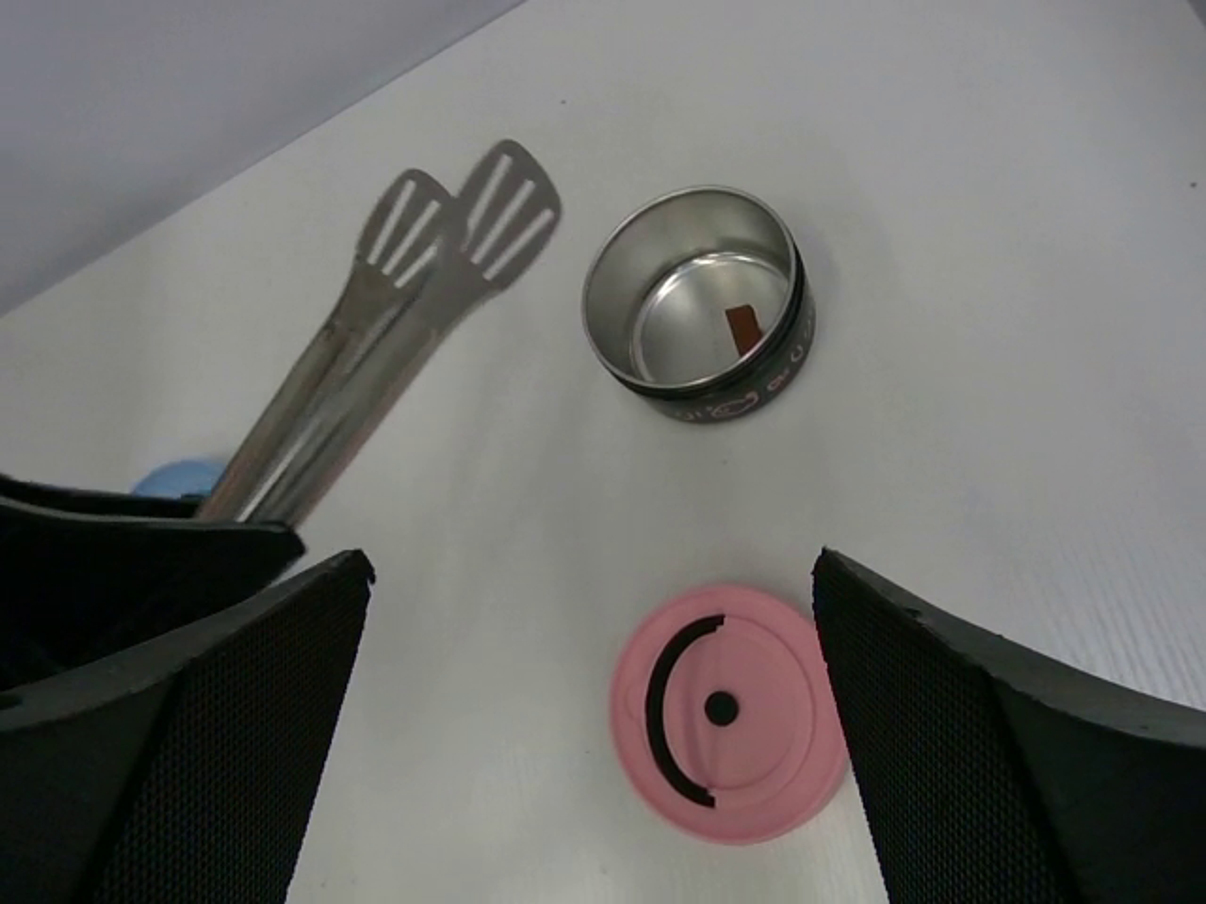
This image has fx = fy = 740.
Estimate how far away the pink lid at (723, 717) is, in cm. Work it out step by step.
True size ≈ 12.0 cm
Edges: (691, 592), (755, 842)
Size in pixels = √((755 - 691)² + (842 - 592)²) = 258 px
Distance from the camera = focal length × true size / size in pixels = 740 × 12.0 / 258 = 34.4 cm
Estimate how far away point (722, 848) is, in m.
0.358
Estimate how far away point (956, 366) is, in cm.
37.7
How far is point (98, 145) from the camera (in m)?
0.700
